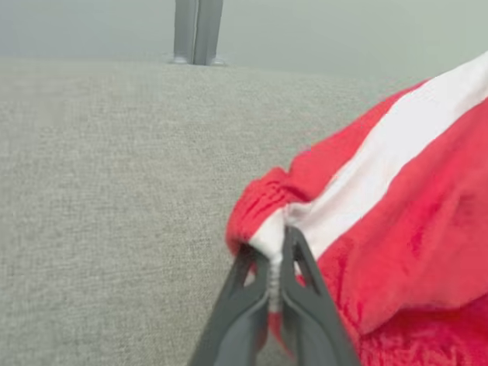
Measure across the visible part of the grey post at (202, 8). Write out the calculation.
Physical size: about 7.4 cm
Opposite edges: (176, 7), (222, 9)
Apparent size = sqrt((222 - 176)^2 + (9 - 7)^2) = 46 px
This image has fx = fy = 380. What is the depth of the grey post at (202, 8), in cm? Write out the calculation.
Depth = focal length * physical size / apparent size = 380 * 7.4 / 46 = 61.1 cm
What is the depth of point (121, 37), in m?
0.594
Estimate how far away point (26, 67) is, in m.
0.283
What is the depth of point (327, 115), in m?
0.305
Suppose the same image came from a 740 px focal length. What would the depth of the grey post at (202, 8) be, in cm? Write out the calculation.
Depth = focal length * physical size / apparent size = 740 * 7.4 / 46 = 119.0 cm
